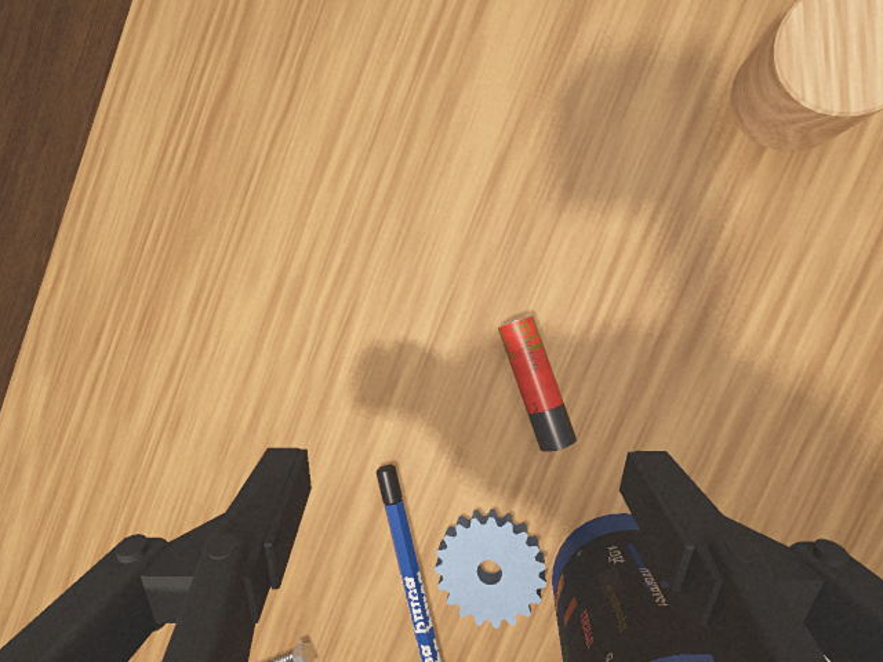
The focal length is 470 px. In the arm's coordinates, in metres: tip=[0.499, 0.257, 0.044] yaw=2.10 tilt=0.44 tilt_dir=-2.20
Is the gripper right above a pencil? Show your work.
Pencil: pixel (407, 563)
Where the gripper would land: (487, 407)
Gap right in the image ≈ -0.031 m
Gap up in the image ≈ -0.063 m
Image right, in the arm's axes = (cos(yaw), sin(yaw)) = (cos(2.10), sin(2.10)) = (-0.505, 0.863)
Image up, in the arm's axes = (-sin(yaw), cos(yaw)) = (-0.863, -0.505)
Move = gap right × image right + gap up × image up = -0.031 × (-0.505, 0.863) + (-0.063) × (-0.863, -0.505) = (0.070, 0.005) m
Goal = tip + move = (0.499, 0.257) + (0.070, 0.005) = (0.569, 0.262) m
Distance to move = √(0.070² + 0.005²) = 0.070 m
Lined up (within 0.02 m)? 0.070 ≥ 0.02, so no
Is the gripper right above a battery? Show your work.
Battery: pixel (537, 385)
Where the gripper would land: (487, 407)
Gap right in the image ≈ 0.019 m
Gap up in the image ≈ 0.011 m
Image right, in the arm's axes = (cos(yaw), sin(yaw)) = (cos(2.10), sin(2.10)) = (-0.505, 0.863)
Image up, in the arm's axes = (-sin(yaw), cos(yaw)) = (-0.863, -0.505)
Move = gap right × image right + gap up × image up = 0.019 × (-0.505, 0.863) + 0.011 × (-0.863, -0.505) = (-0.019, 0.011) m
Goal = tip + move = (0.499, 0.257) + (-0.019, 0.011) = (0.480, 0.268) m
Distance to move = √((-0.019)² + 0.011²) = 0.022 m
Lined up (within 0.02 m)? 0.022 ≥ 0.02, so no
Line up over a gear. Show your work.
Gear: pixel (483, 585)
Where the gripper would land: (487, 407)
Gap right in the image ≈ 0.000 m
Gap up in the image ≈ -0.068 m
Image right, in the arm's axes = (cos(yaw), sin(yaw)) = (cos(2.10), sin(2.10)) = (-0.505, 0.863)
Image up, in the arm's axes = (-sin(yaw), cos(yaw)) = (-0.863, -0.505)
Move = gap right × image right + gap up × image up = 0.000 × (-0.505, 0.863) + (-0.068) × (-0.863, -0.505) = (0.059, 0.034) m
Goal = tip + move = (0.499, 0.257) + (0.059, 0.034) = (0.558, 0.291) m
Distance to move = √(0.059² + 0.034²) = 0.068 m
Lined up before moving (within 0.02 m)? 0.068 ≥ 0.02, so no
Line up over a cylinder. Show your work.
Cylinder: pixel (831, 69)
Where the gripper would land: (487, 407)
Gap right in the image ≈ 0.102 m
Gap up in the image ≈ 0.109 m
Image right, in the arm's axes = (cos(yaw), sin(yaw)) = (cos(2.10), sin(2.10)) = (-0.505, 0.863)
Image up, in the arm's axes = (-sin(yaw), cos(yaw)) = (-0.863, -0.505)
Move = gap right × image right + gap up × image up = 0.102 × (-0.505, 0.863) + 0.109 × (-0.863, -0.505) = (-0.146, 0.033) m
Goal = tip + move = (0.499, 0.257) + (-0.146, 0.033) = (0.353, 0.290) m
Distance to move = √((-0.146)² + 0.033²) = 0.150 m
Lined up before moving (within 0.02 m)? 0.150 ≥ 0.02, so no
